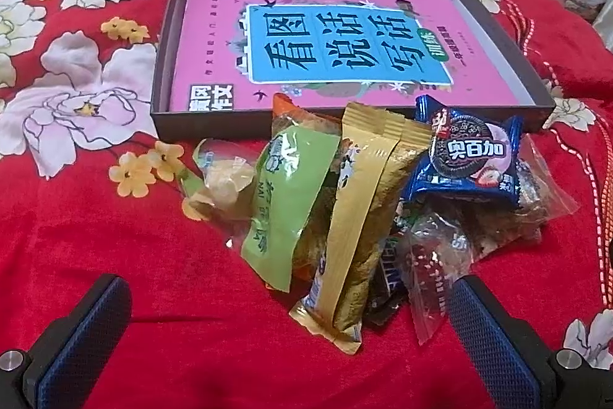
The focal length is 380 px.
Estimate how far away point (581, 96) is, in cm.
33.2
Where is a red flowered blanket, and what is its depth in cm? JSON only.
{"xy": [28, 177], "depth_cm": 20.8}
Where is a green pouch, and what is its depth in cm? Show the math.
Position in the image: (293, 164)
Edges: (257, 272), (306, 128)
Apparent size = sqrt((306 - 257)^2 + (272 - 128)^2) = 152 px
Actual size ≈ 7.6 cm
Distance from the camera = focal length * actual size / apparent size = 380 * 7.6 / 152 = 19.0 cm
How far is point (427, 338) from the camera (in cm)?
17.2
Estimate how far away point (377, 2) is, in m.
0.365
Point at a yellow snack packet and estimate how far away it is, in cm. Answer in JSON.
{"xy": [386, 144], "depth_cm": 14.8}
